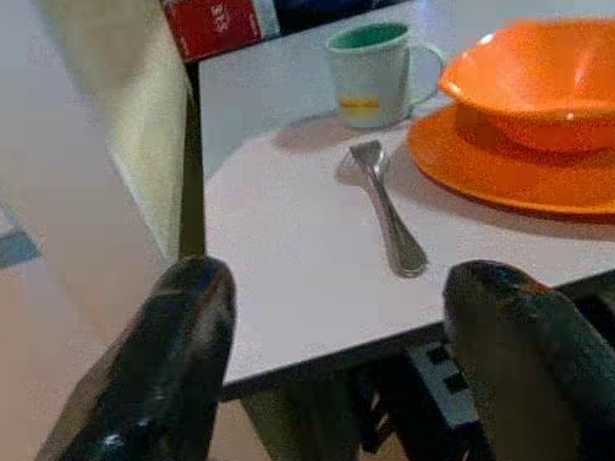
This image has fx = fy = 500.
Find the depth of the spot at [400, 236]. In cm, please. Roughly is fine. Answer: Close to 34 centimetres.
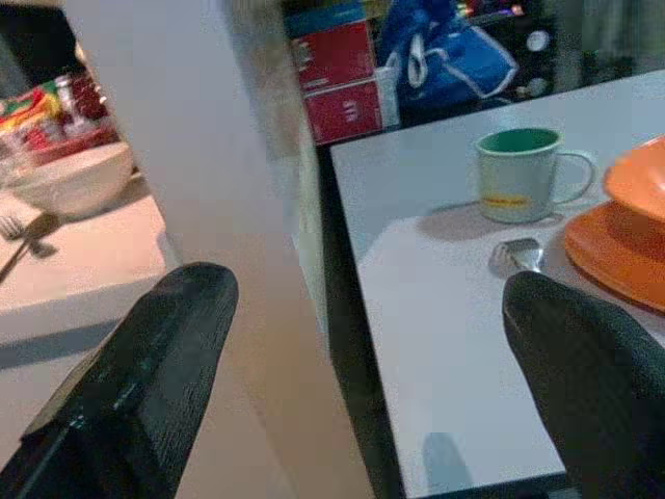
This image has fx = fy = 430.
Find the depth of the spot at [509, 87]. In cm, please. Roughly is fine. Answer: Close to 93 centimetres.
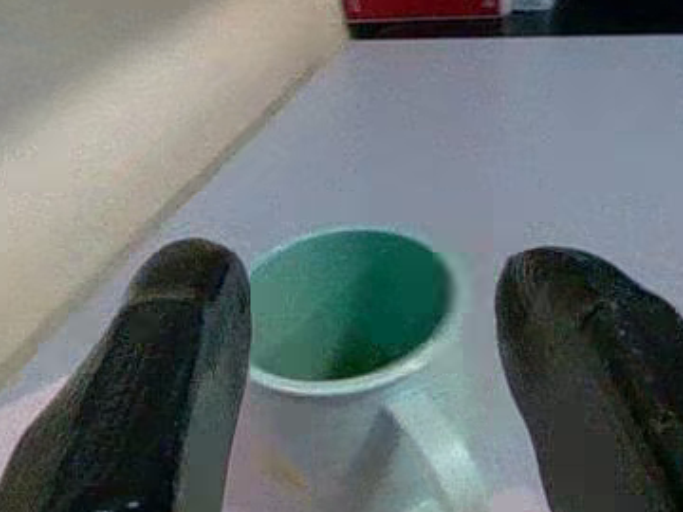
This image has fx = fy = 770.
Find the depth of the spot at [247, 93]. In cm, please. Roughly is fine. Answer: Close to 59 centimetres.
